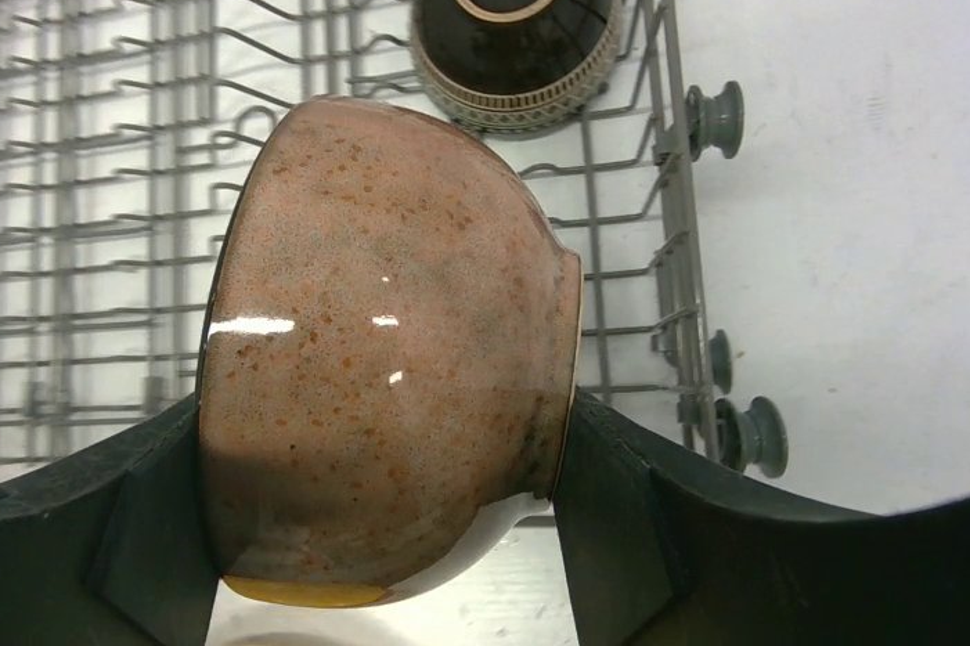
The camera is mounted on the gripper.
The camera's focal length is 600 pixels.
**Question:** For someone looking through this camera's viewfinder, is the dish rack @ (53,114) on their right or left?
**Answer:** Left

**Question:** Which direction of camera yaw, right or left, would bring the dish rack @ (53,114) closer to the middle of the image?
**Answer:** Left

